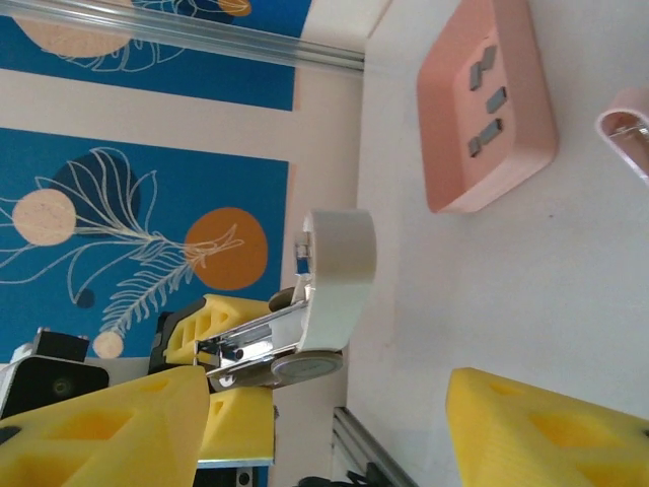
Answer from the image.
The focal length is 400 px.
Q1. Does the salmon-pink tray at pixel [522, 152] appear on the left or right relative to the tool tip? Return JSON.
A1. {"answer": "right"}

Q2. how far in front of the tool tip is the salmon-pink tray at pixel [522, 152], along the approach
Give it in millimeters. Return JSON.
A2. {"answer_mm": 215}

